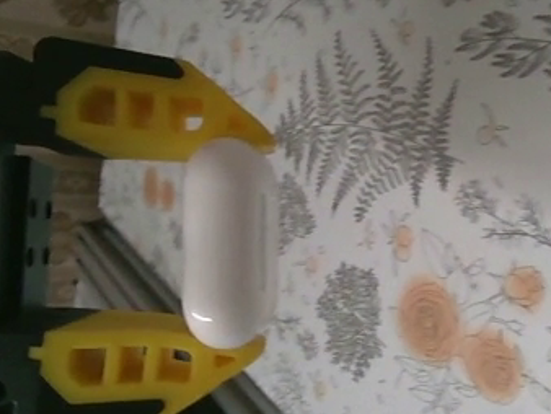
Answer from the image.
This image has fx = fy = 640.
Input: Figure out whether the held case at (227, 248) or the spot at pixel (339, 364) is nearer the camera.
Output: The held case at (227, 248)
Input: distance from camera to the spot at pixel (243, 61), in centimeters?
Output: Around 44.5 centimeters
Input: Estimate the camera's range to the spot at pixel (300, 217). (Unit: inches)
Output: Around 15.1 inches
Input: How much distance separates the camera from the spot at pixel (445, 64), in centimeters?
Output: Around 28.3 centimeters
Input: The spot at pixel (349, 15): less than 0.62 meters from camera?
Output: Yes
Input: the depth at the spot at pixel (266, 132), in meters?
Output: Around 0.197 meters
